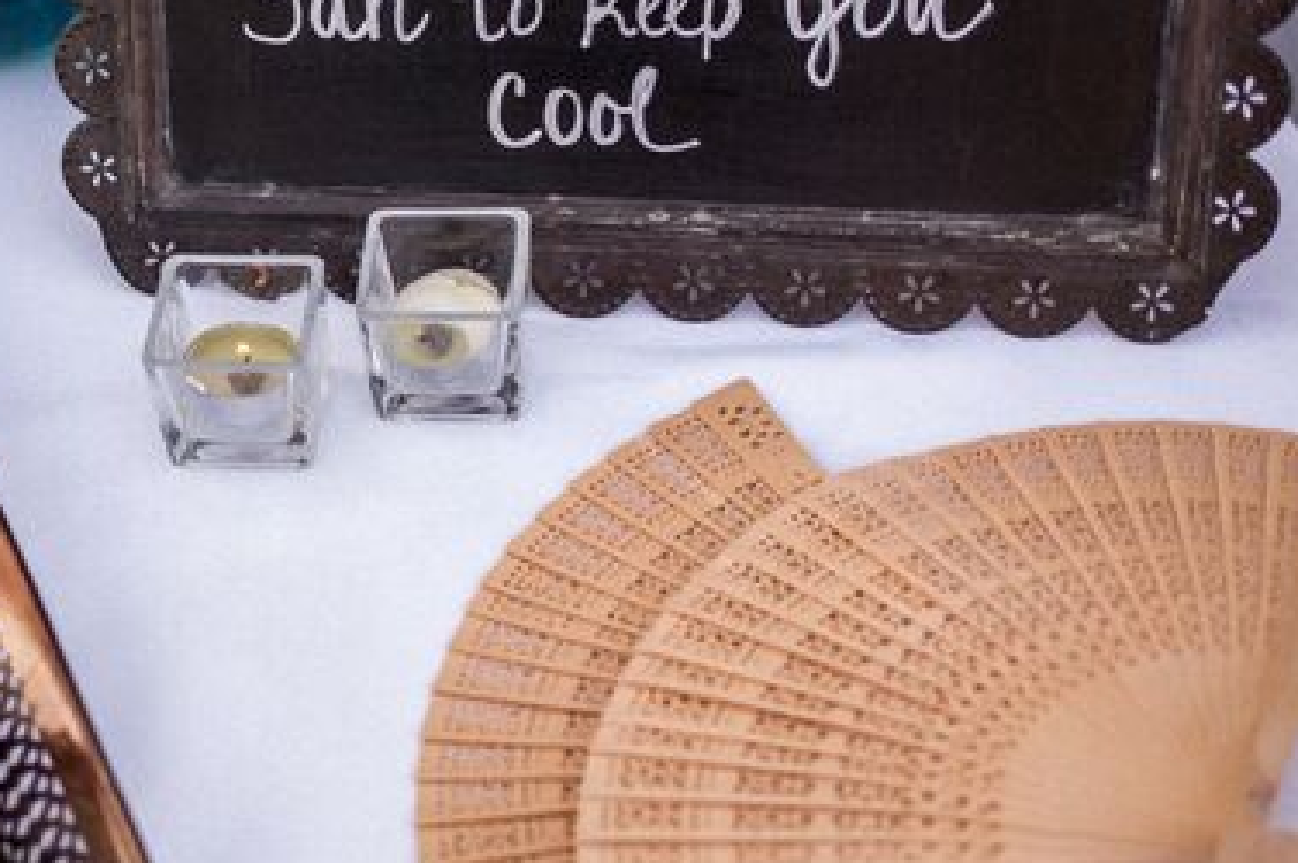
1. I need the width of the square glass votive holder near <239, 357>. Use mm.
54 mm
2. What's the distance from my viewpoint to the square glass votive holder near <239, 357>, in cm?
108.8 cm
